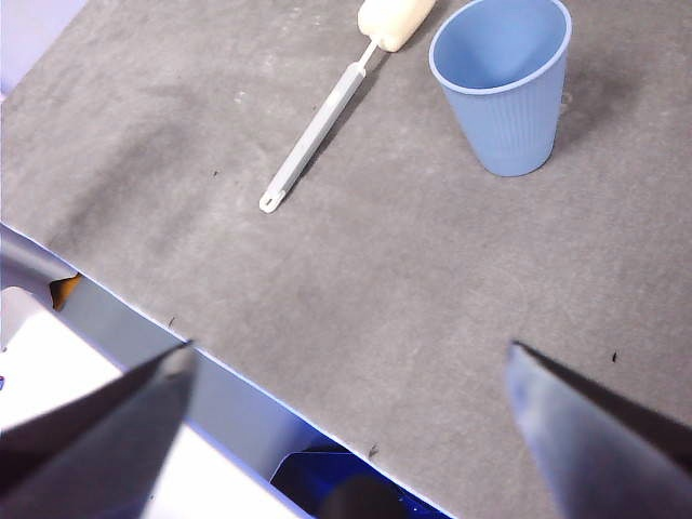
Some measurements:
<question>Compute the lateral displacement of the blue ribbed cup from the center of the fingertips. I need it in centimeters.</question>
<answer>Right: 10.1 centimetres.</answer>
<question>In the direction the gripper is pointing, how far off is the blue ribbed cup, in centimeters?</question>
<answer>Around 25.3 centimetres.</answer>
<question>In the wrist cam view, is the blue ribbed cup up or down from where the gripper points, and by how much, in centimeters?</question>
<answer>Up: 8.1 centimetres.</answer>
